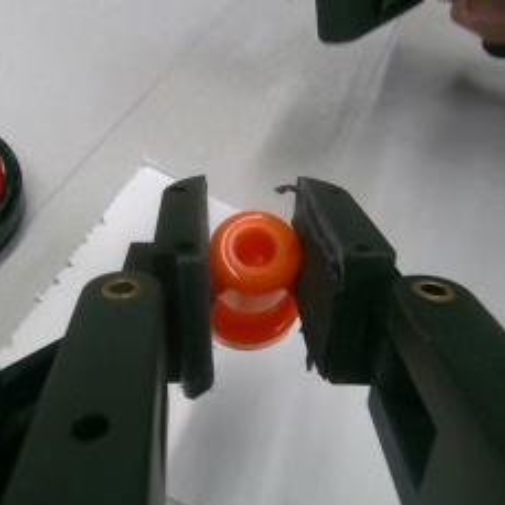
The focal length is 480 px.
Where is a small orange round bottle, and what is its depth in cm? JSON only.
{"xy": [254, 254], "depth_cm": 10.2}
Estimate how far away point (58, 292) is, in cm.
15.7
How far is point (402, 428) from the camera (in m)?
0.071
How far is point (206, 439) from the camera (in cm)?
14.0
